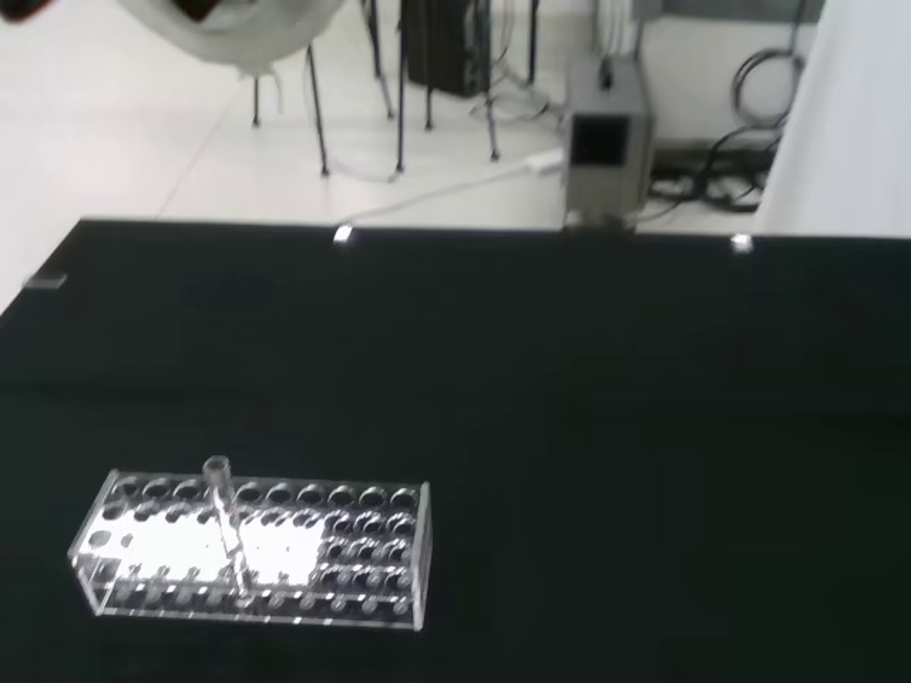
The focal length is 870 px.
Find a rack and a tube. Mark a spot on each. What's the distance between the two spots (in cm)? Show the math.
Rack: at (258, 549), depth ≈ 65.9 cm
Tube: at (222, 510), depth ≈ 60.1 cm
Offset across the image ≈ 4.3 cm
Depth offset = 65.9 − 60.1 = 5.8 cm
Total distance = √(offset across the image² + depth offset²) = √(4.3² + 5.8²) = 7.2 cm
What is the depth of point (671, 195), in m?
2.584
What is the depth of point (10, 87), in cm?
324.4
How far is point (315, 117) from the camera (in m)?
2.999
